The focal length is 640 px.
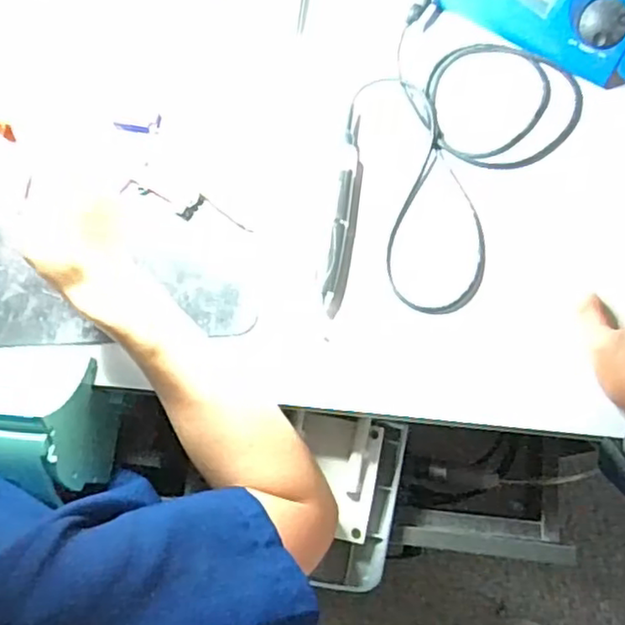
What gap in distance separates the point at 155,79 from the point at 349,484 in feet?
1.397

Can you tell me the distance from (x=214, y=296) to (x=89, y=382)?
0.126 meters

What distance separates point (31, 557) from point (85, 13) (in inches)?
20.74

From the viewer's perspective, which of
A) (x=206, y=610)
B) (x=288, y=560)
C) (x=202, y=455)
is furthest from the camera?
(x=202, y=455)

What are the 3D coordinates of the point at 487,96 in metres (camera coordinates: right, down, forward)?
(0.166, -0.205, 0.595)

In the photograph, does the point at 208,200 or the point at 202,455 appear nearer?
the point at 202,455

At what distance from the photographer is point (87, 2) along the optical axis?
62.2 cm

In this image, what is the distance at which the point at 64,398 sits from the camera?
1.655 feet

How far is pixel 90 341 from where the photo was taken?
21.80 inches

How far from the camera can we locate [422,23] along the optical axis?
62.7 centimetres

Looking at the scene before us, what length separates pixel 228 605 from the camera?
0.350 meters

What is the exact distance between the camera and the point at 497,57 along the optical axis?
61.1cm

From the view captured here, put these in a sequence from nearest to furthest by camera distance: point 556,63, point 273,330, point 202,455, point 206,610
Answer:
point 206,610
point 202,455
point 273,330
point 556,63

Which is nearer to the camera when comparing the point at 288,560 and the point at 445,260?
the point at 288,560

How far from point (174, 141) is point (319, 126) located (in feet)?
0.457

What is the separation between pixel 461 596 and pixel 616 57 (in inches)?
42.10

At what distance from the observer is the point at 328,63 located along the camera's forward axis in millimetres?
610

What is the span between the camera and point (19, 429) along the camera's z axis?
0.481 meters

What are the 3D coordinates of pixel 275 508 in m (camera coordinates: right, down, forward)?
(-0.026, 0.140, 0.460)

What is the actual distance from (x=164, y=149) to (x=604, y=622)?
1.273 m

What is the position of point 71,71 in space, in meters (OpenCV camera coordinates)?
(-0.229, -0.229, 0.603)

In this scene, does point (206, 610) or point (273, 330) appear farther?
point (273, 330)

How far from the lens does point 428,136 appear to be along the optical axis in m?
0.575
